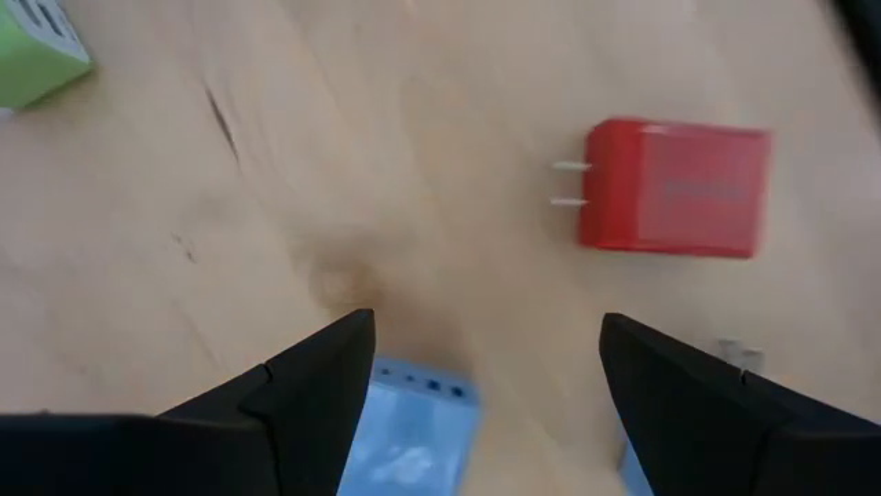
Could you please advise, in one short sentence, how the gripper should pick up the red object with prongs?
Grip it by its solid red body so the thin prongs don't get bent.

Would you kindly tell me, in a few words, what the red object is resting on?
On a pale wooden surface

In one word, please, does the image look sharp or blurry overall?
Blurry

Determine whether the red plug block @ (x=676, y=188) is positioned to the right of the gripper in the frame. Reply YES or NO.
YES

How deep is the red plug block @ (x=676, y=188) relative to the fingertips, in the gripper's pointing direction, in cm? No need to be exact.
5 cm

How much should the hand move in the plane normal to the approach direction to point right at the little blue block @ (x=410, y=440), in cm? No need to be exact.
2 cm left, 6 cm down

